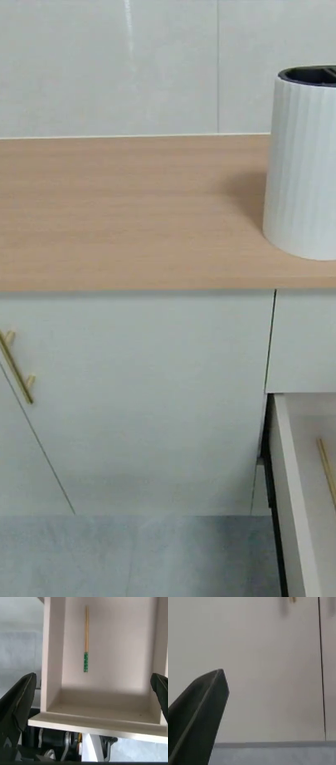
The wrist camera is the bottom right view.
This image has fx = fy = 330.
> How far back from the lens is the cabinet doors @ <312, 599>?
508 millimetres
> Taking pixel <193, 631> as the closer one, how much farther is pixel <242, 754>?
362 millimetres
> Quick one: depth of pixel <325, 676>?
632 millimetres
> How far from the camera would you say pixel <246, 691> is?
701 millimetres
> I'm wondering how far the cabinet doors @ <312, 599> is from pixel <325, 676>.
179 millimetres
